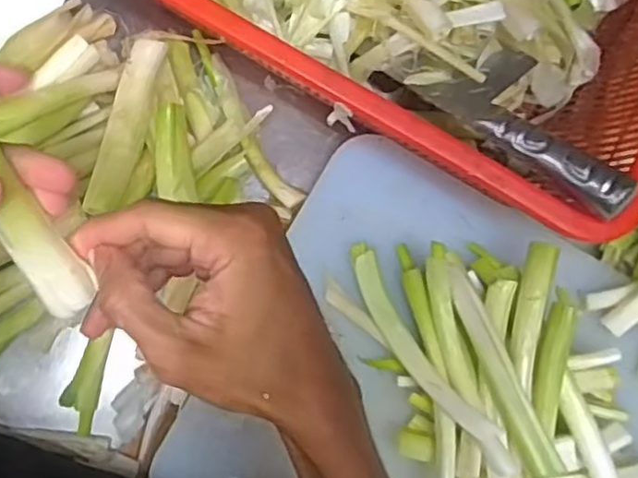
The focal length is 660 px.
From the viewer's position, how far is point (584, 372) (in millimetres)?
569

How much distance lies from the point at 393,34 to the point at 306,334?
320mm

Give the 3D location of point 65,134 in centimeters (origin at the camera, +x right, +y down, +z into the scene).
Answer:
(-20.8, -8.5, 50.8)

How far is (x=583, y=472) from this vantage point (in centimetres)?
54.7

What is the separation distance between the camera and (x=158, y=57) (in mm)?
514

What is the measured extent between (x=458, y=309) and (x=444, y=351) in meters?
0.032

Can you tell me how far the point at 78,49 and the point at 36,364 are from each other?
0.259 meters

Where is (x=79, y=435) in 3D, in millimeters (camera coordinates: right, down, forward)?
(-189, 150, 522)

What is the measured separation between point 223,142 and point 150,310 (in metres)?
0.294

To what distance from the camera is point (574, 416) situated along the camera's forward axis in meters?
0.543

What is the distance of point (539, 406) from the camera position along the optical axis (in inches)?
20.85

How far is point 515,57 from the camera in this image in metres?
0.539

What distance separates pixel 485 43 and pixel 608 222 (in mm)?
162

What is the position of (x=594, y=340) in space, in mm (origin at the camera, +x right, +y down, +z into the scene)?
(206, 71, 590)

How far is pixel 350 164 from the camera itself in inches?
22.39

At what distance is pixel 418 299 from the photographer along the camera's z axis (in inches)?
21.36

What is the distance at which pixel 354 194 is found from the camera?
1.848ft
